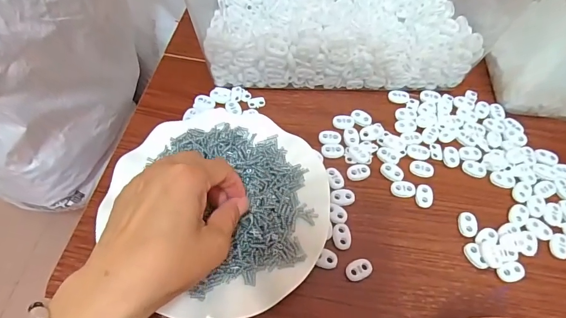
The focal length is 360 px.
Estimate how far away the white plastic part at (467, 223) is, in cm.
32.4
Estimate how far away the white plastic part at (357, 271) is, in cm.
30.1
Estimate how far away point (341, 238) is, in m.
0.31
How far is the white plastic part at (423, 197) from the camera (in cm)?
33.7
